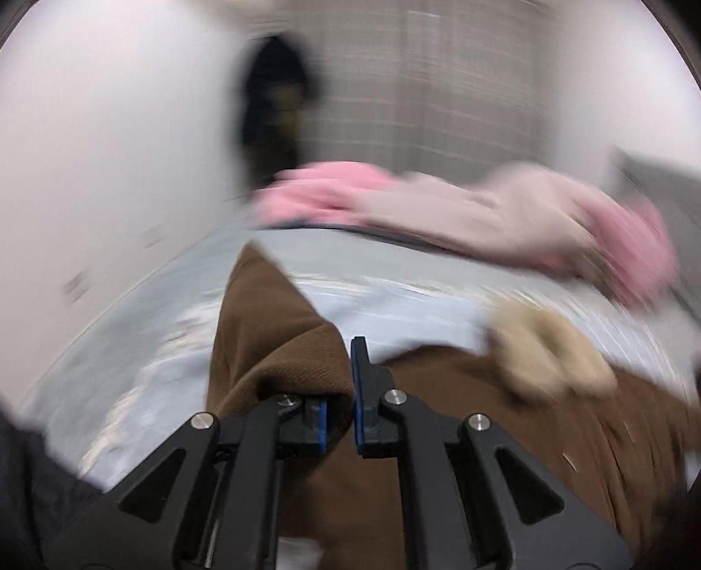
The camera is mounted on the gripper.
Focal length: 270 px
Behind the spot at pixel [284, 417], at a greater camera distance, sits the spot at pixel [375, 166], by 191 cm.
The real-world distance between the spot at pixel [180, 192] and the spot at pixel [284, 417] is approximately 154 cm.
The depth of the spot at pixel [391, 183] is 110 cm.
